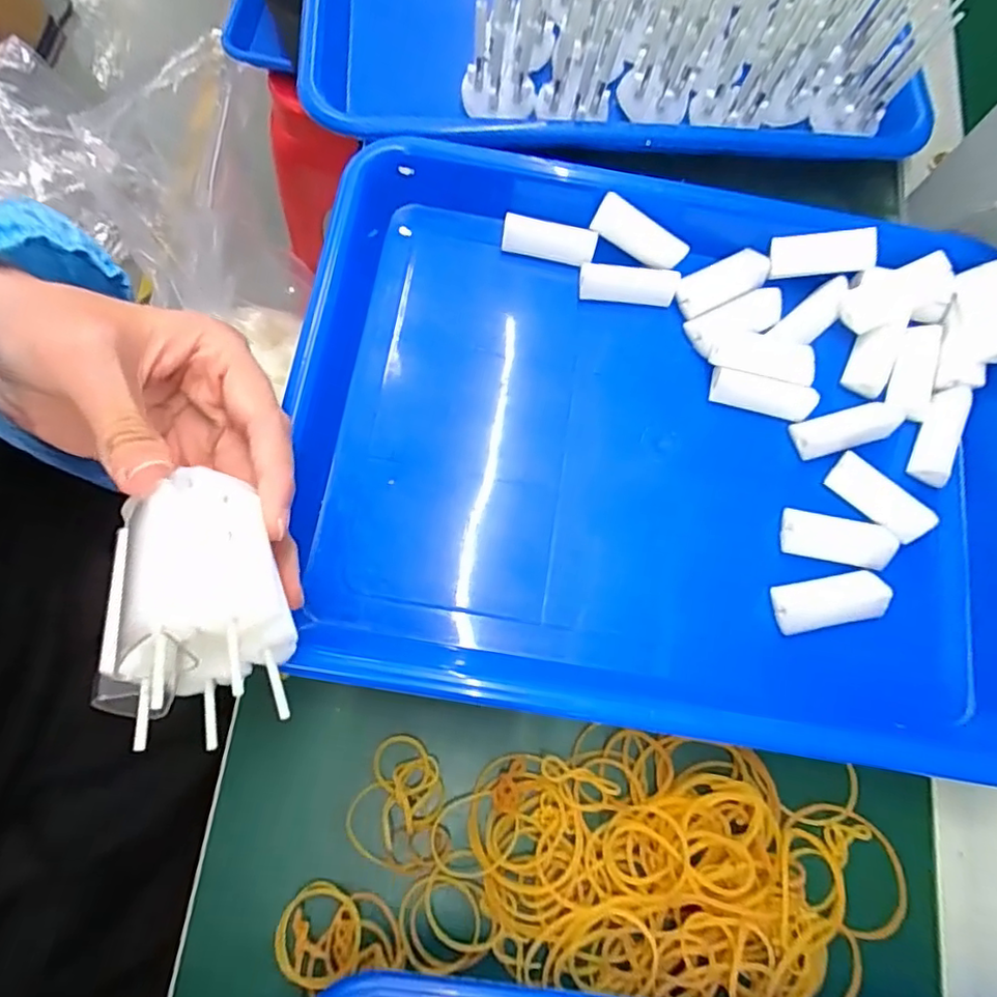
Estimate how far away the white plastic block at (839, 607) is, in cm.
26.1
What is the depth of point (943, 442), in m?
0.28
